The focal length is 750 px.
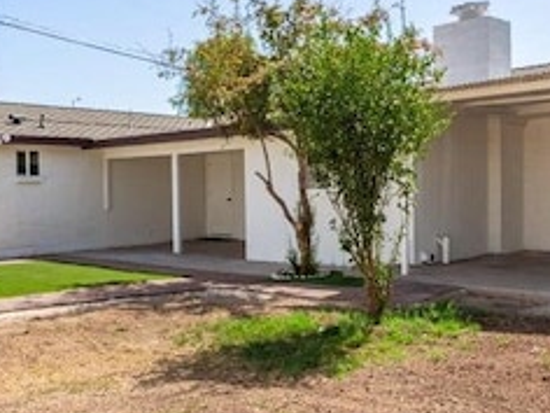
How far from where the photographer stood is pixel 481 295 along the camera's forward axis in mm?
10442

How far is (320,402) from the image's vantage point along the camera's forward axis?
18.4 ft

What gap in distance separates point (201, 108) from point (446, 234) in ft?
16.2

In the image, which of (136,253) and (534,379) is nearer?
(534,379)

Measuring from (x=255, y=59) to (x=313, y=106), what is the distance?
4.10m

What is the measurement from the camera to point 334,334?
7804mm

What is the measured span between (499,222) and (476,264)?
83.1 inches

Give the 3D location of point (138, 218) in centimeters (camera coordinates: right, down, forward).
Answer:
(-350, 28, 1880)

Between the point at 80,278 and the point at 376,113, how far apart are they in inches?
265

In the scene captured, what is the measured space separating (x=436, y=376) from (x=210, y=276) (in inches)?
274

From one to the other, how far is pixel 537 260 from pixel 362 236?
6.99m

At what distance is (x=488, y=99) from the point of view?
37.9 feet

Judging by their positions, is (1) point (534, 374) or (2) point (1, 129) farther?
(2) point (1, 129)

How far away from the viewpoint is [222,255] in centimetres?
1596

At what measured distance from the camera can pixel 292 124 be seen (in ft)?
28.4

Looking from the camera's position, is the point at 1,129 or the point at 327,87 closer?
the point at 327,87

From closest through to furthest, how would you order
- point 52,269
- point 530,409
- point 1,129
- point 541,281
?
point 530,409 < point 541,281 < point 52,269 < point 1,129

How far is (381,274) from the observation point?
844 cm

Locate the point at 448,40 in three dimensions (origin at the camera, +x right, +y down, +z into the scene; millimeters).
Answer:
(3784, -3699, 17043)

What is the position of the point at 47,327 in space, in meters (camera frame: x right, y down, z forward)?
(-2.62, 1.38, 8.45)

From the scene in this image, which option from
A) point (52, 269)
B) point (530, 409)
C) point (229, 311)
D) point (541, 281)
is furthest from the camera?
point (52, 269)

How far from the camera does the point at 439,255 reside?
13702 millimetres

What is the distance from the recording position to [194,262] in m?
14.7
